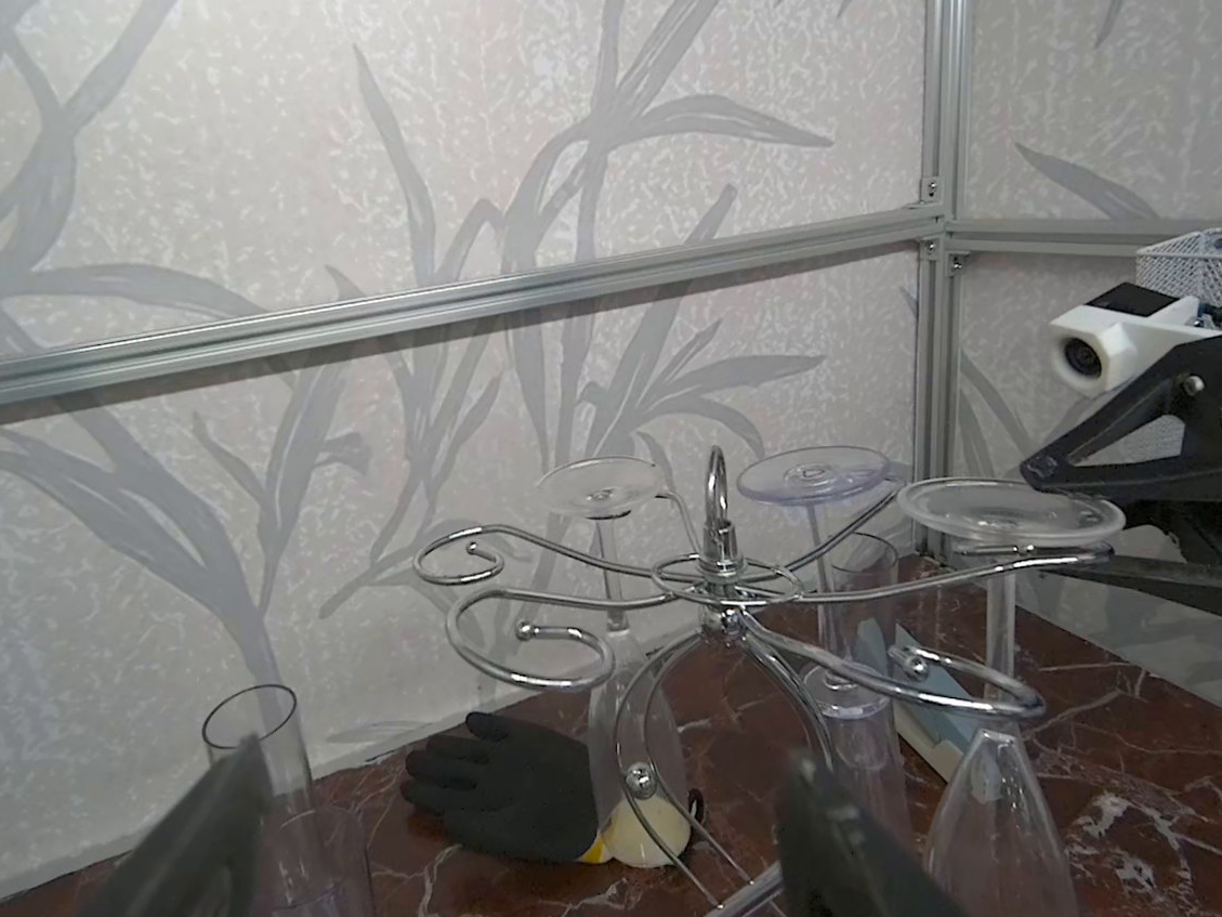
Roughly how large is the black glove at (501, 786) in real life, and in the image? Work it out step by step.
Real size: about 16.8 cm
Edges: (406, 767), (594, 805)
Apparent size = sqrt((594 - 406)^2 + (805 - 767)^2) = 192 px
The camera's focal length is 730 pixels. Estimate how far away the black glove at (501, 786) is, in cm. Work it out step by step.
Distance = focal length * real size / apparent size = 730 * 16.8 / 192 = 63.9 cm
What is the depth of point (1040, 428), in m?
0.804
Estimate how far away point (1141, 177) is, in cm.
67.7
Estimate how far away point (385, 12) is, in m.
0.612
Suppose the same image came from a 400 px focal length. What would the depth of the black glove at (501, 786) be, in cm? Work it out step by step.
Distance = focal length * real size / apparent size = 400 * 16.8 / 192 = 35.0 cm
